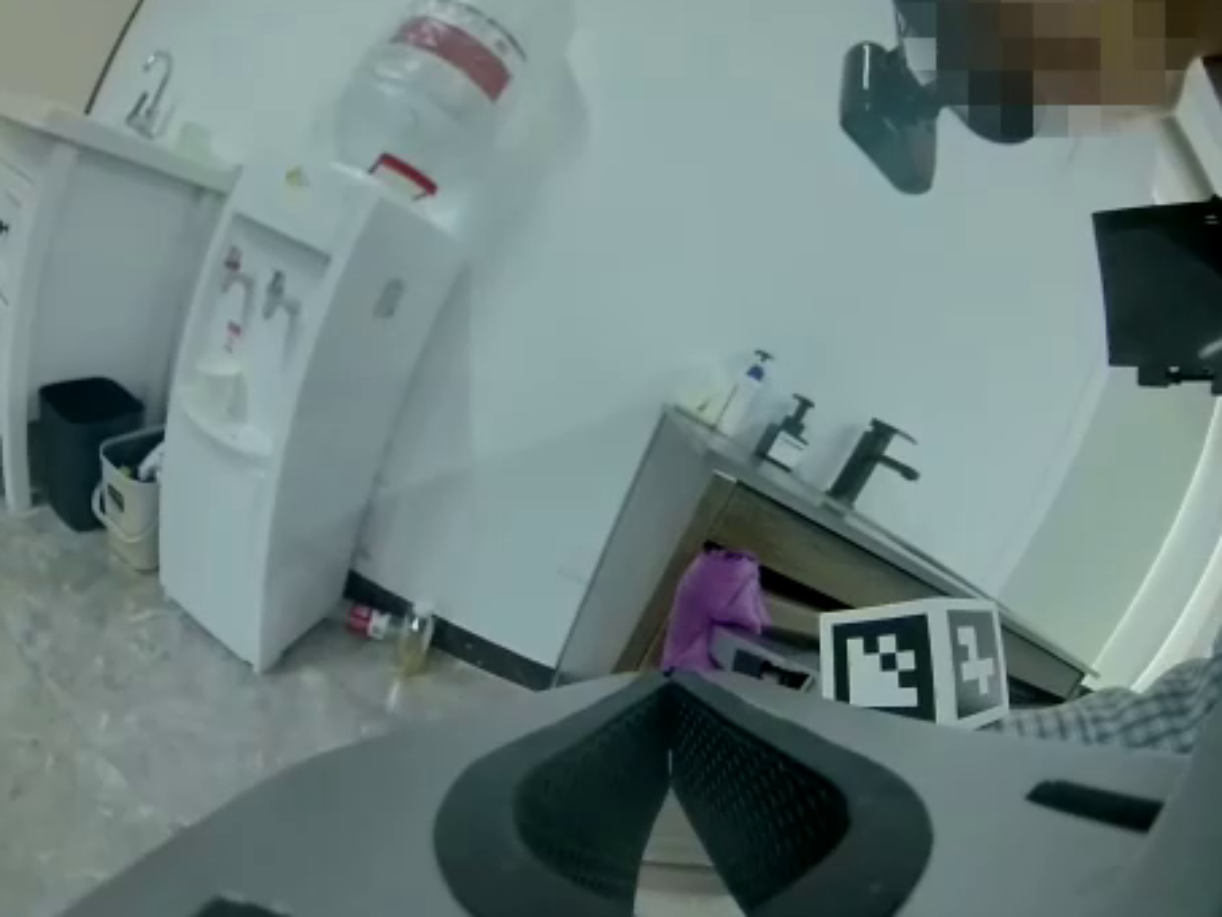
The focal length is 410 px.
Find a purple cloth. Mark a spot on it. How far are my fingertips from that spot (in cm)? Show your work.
Where the fingertips would meet: pixel (685, 651), depth ~ 11.0 cm
Purple cloth: pixel (724, 583), depth ~ 31.0 cm
Ahead = object depth - fingertip depth = 31.0 - 11.0 = 20.0 cm
Right of the fingertips ~ 4.5 cm
Down from the fingertips ~ 4.0 cm
Total distance = sqrt(ahead**2 + right**2 + down**2) = sqrt(20.0**2 + 4.5**2 + 4.0**2) = 20.9 cm
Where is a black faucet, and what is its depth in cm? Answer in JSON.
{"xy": [872, 449], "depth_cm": 75.7}
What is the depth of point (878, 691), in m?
0.168
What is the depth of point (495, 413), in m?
0.754
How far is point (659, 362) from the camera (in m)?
0.752
